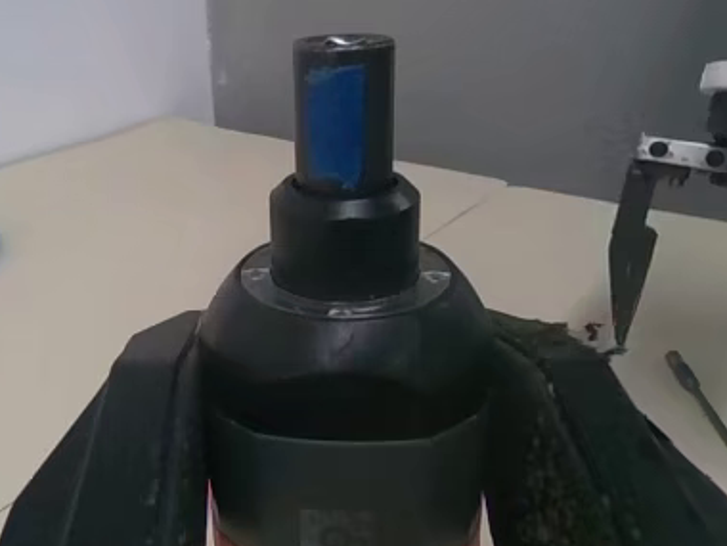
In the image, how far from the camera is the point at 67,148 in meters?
0.70

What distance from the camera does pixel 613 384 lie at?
0.08m

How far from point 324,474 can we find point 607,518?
27mm

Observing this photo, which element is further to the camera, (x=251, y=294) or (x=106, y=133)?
(x=106, y=133)

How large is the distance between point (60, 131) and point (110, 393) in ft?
2.27

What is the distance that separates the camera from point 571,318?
1.293 feet

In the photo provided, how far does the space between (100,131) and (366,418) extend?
72.9cm

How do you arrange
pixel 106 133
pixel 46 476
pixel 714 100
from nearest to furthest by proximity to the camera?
pixel 46 476 < pixel 714 100 < pixel 106 133

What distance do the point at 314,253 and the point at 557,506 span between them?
33mm

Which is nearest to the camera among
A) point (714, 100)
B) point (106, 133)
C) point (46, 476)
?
point (46, 476)

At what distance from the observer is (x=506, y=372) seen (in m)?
0.08

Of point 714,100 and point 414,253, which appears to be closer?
point 414,253

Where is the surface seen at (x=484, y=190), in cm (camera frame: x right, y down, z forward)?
(9.0, -6.2, 58.3)

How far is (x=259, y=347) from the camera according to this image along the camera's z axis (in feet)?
0.25

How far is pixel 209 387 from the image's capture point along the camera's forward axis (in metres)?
0.08

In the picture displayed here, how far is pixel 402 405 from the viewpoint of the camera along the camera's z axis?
7.5 centimetres

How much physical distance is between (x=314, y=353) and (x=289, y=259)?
0.035 ft

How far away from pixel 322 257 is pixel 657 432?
0.114ft

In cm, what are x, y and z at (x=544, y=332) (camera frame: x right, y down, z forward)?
(2.0, 0.7, 8.6)

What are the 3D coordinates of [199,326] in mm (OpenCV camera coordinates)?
(-19, 6, 86)

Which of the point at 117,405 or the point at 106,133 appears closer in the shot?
the point at 117,405

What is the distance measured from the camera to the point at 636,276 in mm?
317

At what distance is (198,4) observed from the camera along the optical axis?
2.632 feet
